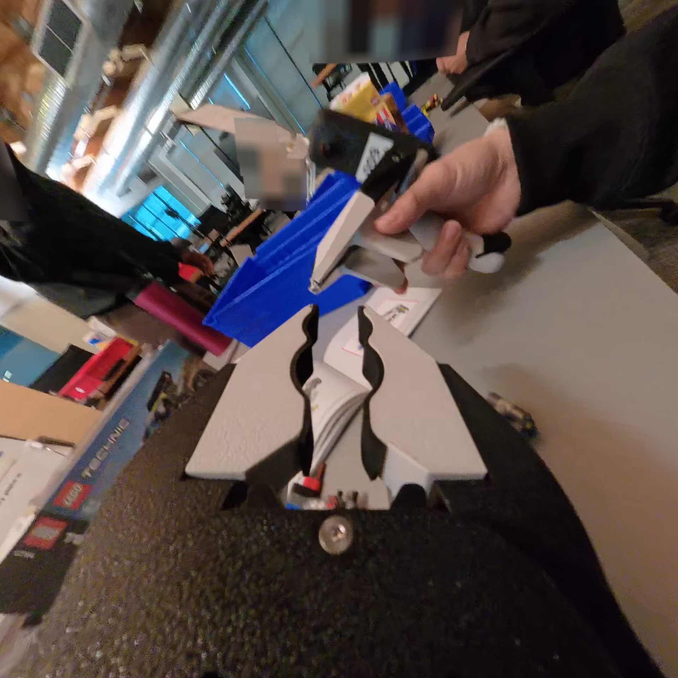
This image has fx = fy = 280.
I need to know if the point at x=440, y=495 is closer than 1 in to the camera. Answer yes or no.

No

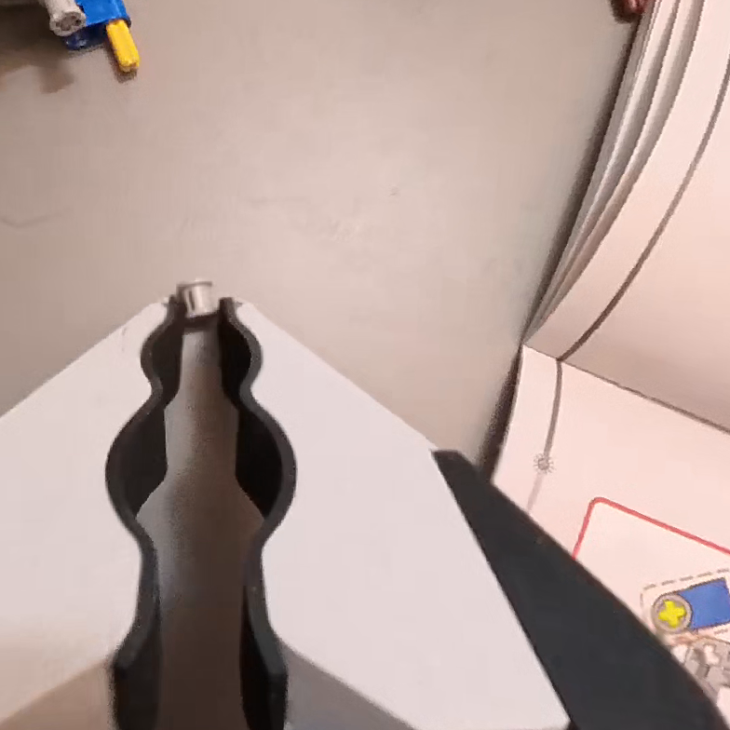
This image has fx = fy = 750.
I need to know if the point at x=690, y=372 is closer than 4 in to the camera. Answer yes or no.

No

